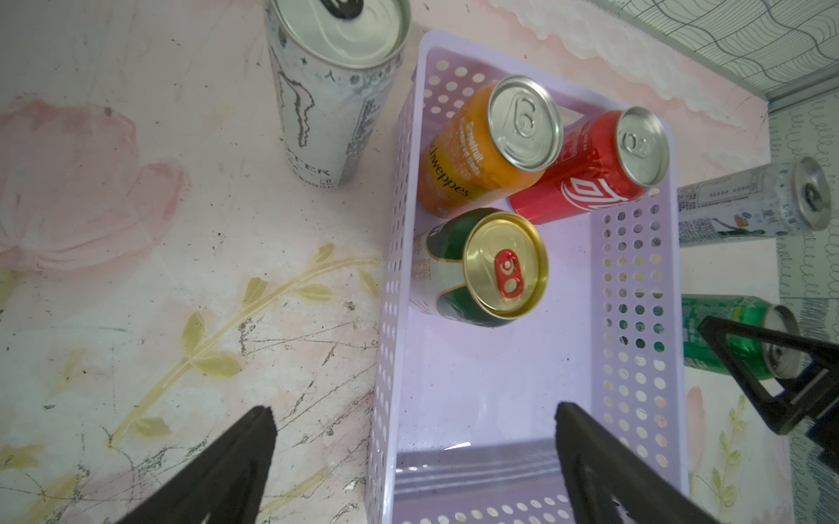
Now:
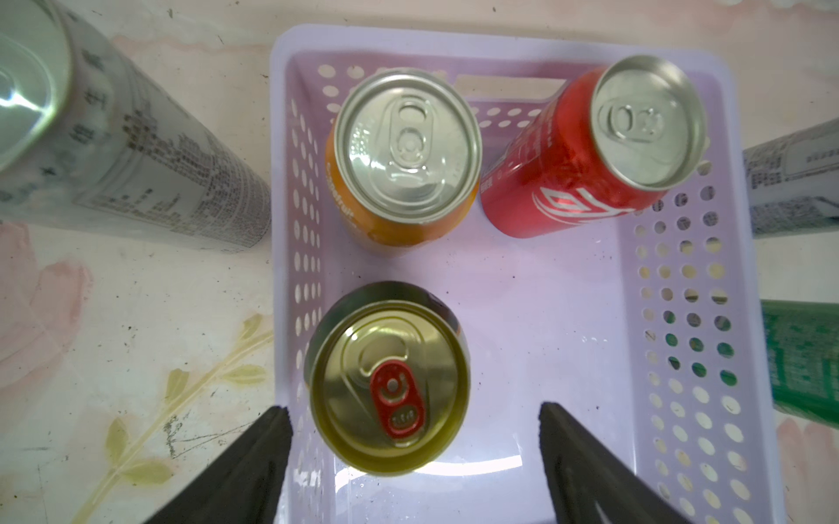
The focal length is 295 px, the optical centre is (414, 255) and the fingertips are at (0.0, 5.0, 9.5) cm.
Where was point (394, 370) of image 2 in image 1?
[509, 255]
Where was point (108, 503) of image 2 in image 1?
[177, 388]
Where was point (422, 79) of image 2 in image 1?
[533, 86]
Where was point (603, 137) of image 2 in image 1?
[620, 148]
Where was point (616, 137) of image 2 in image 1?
[627, 151]
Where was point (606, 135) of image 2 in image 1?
[622, 148]
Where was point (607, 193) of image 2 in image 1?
[615, 186]
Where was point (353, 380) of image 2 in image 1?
[484, 255]
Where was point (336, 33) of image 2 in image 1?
[461, 42]
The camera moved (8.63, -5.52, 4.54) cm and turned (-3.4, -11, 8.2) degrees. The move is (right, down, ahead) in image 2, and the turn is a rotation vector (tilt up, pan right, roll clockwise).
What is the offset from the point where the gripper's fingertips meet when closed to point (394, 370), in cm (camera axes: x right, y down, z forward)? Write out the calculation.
In image 1: (509, 255)
Lens distortion: small
Corrected for the turn = (509, 255) rotated by (3.4, 11, -8.2) degrees = (574, 218)
Shift in x = 574 - 394 = 180 px
Pixels from centre = 574 - 414 = 160 px
Depth = (focal length × move right - pixels from centre × move ahead) / shift = (295 × 8.63 - 160 × 4.54) / 180 = (2545.85 - 726.4) / 180 = 1819.45 / 180 = 10.1 cm
Right of the camera ≈ -0.7 cm
Down from the camera ≈ 3.7 cm
Offset = (right, down, depth) - fingertips = (-0.7, 3.7, 10.1) - (0.0, 5.0, 9.5) = (-0.7, -1.3, 0.6) cm
Between the fingers? maybe
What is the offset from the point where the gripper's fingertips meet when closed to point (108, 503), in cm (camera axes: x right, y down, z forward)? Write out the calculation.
In image 1: (177, 388)
Lens distortion: small
Corrected for the turn = (177, 388) rotated by (3.4, 11, -8.2) degrees = (279, 378)
Shift in x = 279 - 108 = 171 px
Pixels from centre = 279 - 414 = -135 px
Depth = (focal length × move right - pixels from centre × move ahead) / shift = (295 × 8.63 - (-135) × 4.54) / 171 = (2545.85 - (-612.9)) / 171 = 3158.75 / 171 = 18.5 cm
Right of the camera ≈ -19.3 cm
Down from the camera ≈ 14.7 cm
Offset = (right, down, depth) - fingertips = (-19.3, 14.7, 18.5) - (0.0, 5.0, 9.5) = (-19.3, 9.7, 9.0) cm
Between the fingers? no
